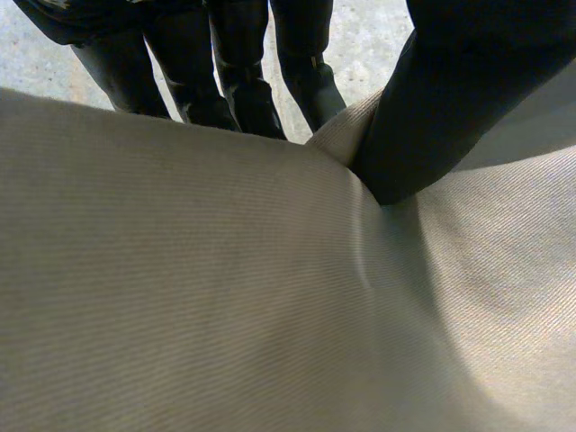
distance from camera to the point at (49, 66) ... 60.1 cm
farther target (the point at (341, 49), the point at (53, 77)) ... the point at (341, 49)
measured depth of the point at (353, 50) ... 70.2 cm
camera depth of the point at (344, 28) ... 70.5 cm
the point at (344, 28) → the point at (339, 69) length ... 9.2 cm
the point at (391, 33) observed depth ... 73.0 cm
